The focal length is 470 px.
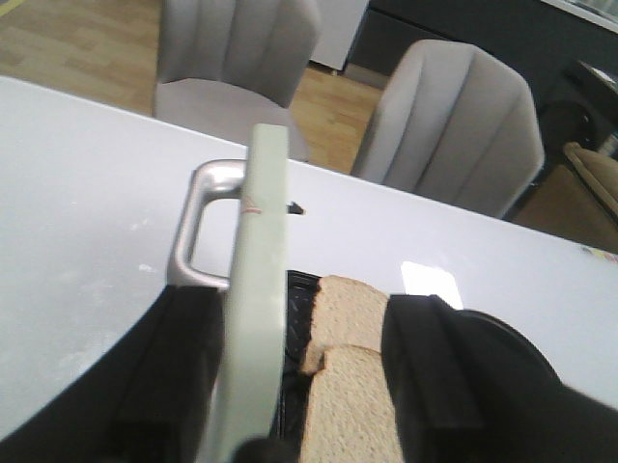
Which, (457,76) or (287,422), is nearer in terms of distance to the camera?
(287,422)

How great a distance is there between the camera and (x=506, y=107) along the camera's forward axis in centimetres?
126.7

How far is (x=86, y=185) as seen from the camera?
614 mm

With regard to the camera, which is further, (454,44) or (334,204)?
(454,44)

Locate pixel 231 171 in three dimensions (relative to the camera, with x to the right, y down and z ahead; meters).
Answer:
(-0.060, -0.030, 0.363)

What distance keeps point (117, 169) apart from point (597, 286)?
84.5 cm

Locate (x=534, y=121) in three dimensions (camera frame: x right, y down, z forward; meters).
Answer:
(0.587, -0.233, 1.249)

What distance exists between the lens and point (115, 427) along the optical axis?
0.07 m

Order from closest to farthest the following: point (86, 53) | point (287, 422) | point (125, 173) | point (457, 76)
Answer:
point (287, 422)
point (125, 173)
point (457, 76)
point (86, 53)

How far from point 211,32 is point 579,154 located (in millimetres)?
1321

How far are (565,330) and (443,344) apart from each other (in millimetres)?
768

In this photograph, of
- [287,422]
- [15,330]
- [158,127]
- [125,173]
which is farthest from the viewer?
[158,127]

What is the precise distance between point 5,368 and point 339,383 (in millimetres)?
291

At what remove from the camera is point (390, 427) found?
412mm

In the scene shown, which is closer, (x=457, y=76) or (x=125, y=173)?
(x=125, y=173)

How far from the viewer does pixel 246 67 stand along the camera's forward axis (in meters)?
1.58

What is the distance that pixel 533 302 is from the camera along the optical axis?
2.523ft

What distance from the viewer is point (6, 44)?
7.129ft

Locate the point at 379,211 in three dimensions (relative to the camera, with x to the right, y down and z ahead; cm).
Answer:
(11.8, 0.3, 80.6)

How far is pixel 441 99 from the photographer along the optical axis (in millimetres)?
1274

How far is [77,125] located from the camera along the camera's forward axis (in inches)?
27.41

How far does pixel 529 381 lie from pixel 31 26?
2.86 m

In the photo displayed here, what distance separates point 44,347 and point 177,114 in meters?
1.02
